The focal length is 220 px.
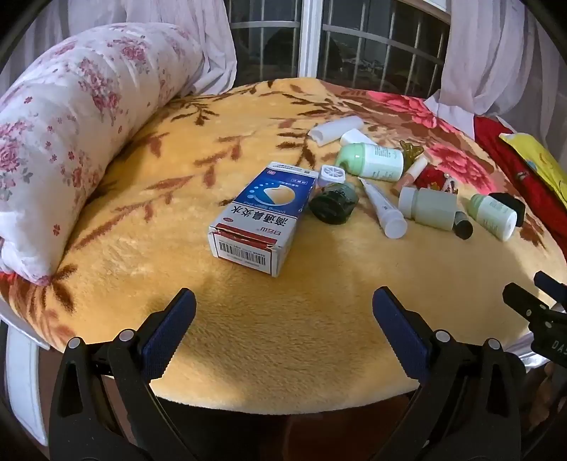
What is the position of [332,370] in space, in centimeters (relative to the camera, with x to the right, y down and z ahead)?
(3.0, 8.8, 11.5)

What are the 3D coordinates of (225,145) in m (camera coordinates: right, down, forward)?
(-0.086, -0.124, 0.293)

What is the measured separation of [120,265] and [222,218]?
99 mm

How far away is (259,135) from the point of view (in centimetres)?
31.6

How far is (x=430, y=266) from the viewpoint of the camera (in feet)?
0.52

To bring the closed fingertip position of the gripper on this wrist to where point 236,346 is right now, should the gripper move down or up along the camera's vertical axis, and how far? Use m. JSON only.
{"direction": "down", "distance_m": 0.037}

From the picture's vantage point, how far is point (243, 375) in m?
0.11

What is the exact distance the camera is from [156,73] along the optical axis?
259mm

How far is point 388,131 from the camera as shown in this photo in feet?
1.29

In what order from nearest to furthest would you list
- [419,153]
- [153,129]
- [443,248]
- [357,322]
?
[357,322], [443,248], [419,153], [153,129]

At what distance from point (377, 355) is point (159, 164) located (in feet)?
1.11

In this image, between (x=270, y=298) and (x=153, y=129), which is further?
(x=153, y=129)

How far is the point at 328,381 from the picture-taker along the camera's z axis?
11.3cm

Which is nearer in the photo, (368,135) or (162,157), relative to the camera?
(162,157)

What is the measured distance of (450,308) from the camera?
5.05 inches

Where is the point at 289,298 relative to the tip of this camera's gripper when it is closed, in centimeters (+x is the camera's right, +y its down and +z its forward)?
(0.3, 1.0, 1.1)

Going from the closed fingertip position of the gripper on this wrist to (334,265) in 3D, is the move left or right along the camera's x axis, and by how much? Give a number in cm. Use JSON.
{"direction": "right", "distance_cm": 3.7}

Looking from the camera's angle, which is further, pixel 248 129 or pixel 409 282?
pixel 248 129

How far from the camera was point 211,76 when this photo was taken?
474mm

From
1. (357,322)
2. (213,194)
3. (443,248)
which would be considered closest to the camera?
(357,322)

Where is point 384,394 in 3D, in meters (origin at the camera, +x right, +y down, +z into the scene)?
(0.072, 0.119, 0.113)

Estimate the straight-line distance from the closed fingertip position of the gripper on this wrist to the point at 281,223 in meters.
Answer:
0.04

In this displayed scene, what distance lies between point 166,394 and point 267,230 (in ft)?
0.45

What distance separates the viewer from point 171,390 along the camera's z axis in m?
0.10

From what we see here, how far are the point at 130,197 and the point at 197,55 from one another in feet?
1.61

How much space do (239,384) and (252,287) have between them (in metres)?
0.07
